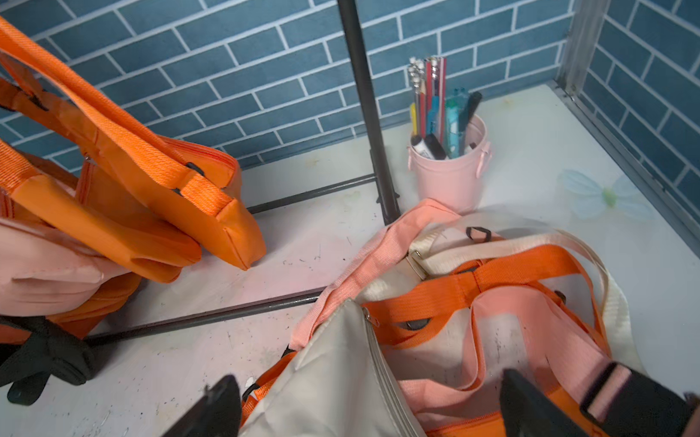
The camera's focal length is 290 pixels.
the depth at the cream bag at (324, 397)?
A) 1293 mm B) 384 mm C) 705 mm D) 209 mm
D)

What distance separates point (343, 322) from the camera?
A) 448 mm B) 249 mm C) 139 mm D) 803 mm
B)

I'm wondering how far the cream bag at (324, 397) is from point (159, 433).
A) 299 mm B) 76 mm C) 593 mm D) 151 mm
A)

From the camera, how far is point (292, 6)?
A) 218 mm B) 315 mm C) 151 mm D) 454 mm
D)

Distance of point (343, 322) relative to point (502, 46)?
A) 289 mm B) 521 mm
B)

